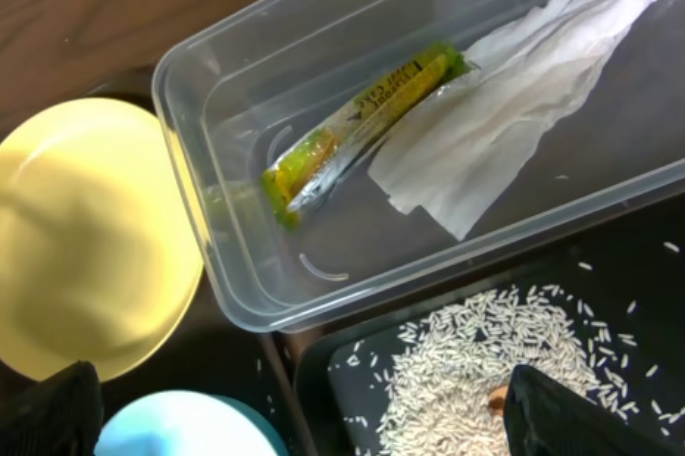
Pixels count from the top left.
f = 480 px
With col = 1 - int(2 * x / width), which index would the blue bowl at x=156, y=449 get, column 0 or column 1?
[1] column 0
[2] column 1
2
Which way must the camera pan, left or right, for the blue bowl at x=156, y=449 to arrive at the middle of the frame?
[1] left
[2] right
1
